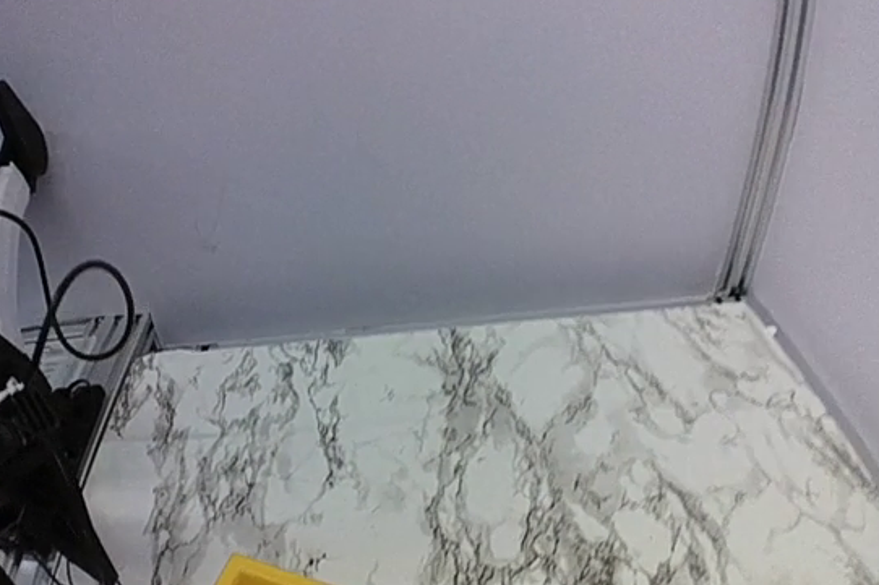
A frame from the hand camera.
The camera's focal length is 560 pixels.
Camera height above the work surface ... 357 mm.
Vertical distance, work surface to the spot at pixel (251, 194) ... 135 mm.
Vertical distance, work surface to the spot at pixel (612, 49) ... 267 mm.
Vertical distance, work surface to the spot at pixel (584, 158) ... 150 mm.
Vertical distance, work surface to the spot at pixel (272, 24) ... 304 mm.
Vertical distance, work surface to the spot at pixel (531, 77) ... 236 mm.
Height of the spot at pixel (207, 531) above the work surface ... 0 mm.
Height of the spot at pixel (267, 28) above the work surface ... 301 mm.
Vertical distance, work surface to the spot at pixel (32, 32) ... 352 mm.
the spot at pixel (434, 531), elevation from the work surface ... 0 mm.
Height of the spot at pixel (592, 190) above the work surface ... 112 mm.
